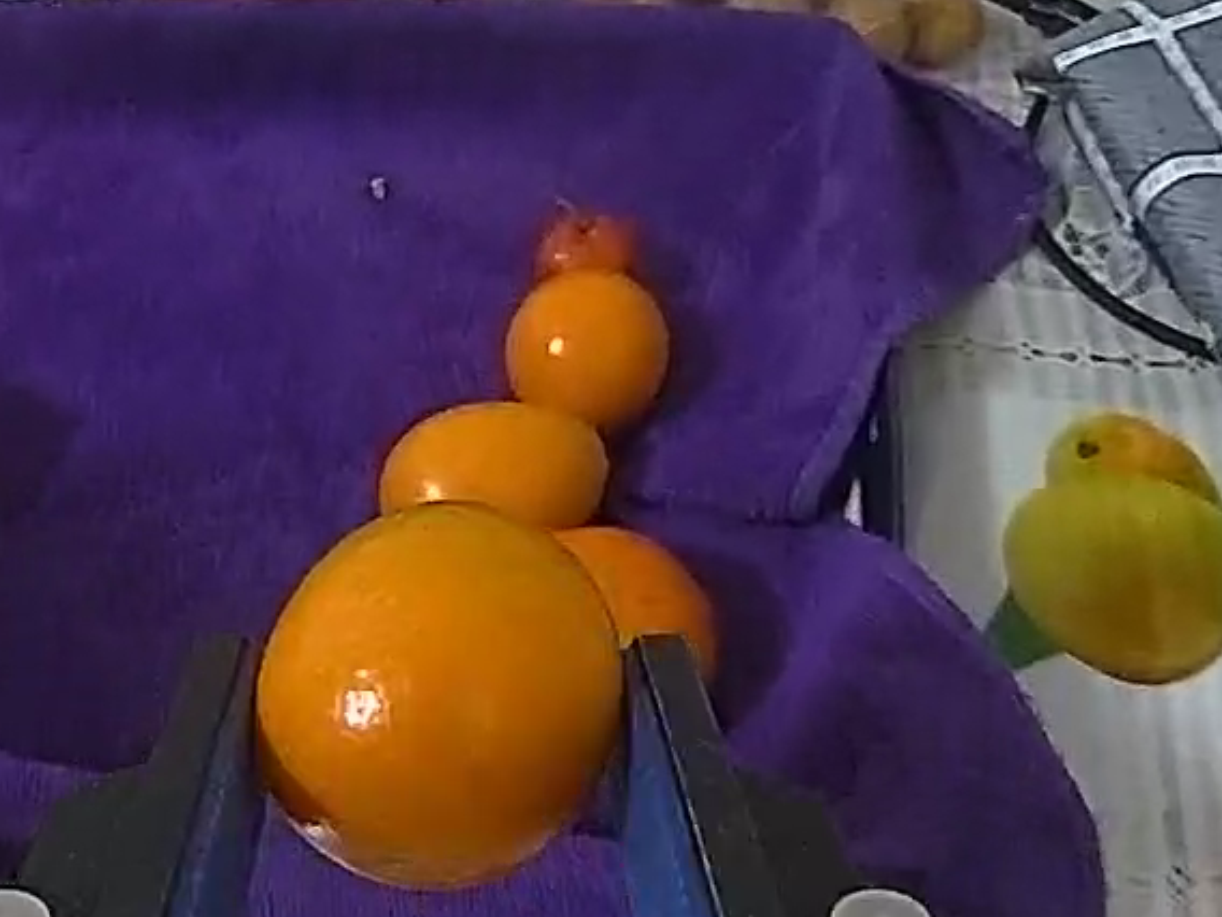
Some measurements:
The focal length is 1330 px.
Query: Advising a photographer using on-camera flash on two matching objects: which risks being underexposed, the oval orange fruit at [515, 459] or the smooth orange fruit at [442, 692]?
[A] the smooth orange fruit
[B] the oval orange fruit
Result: B
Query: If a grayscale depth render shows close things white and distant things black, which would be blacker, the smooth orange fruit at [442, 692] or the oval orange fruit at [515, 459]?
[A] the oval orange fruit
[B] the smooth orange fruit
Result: A
